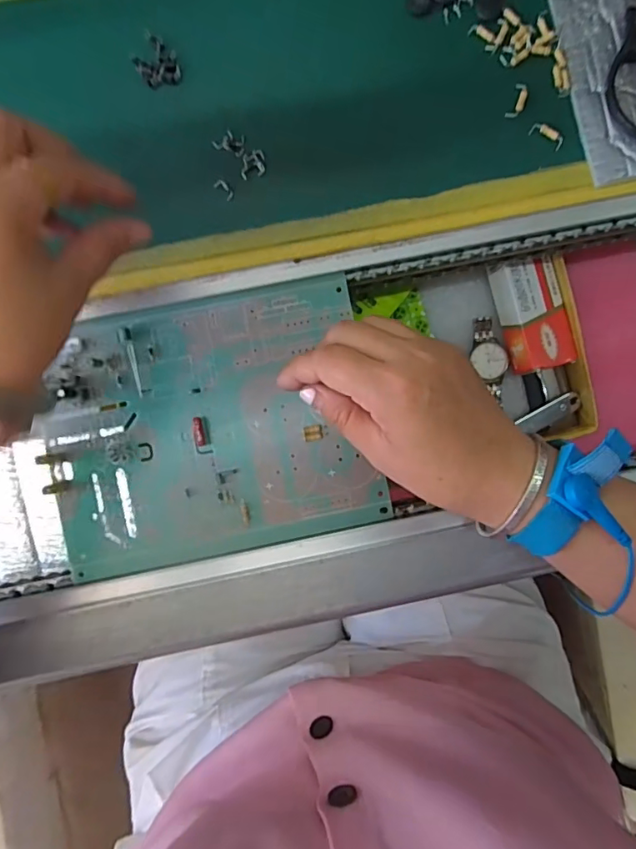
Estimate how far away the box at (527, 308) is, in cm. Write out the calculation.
Edge pixels: (520, 260), (548, 369)
True size ~ 8.1 cm
Size in the image = sqrt((548 - 520)**2 + (369 - 260)**2) = 113 px
Focal length ~ 530 px
Distance = focal length * true size / size in the image = 530 * 8.1 / 113 = 38.0 cm
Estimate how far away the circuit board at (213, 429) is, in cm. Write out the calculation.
Edge pixels: (64, 542), (384, 478)
True size ~ 18.8 cm
Size in the image = sqrt((384 - 64)**2 + (542 - 478)**2) = 326 px
Distance = focal length * true size / size in the image = 530 * 18.8 / 326 = 30.6 cm
